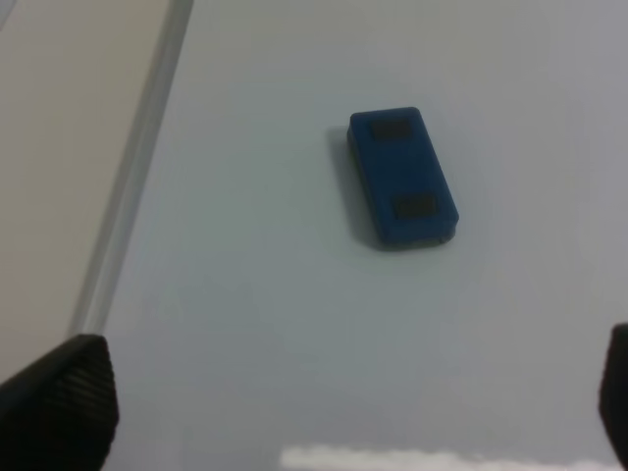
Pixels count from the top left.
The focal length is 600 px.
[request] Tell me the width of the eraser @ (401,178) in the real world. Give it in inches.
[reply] 2.3
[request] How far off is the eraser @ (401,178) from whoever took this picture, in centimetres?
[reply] 43.1
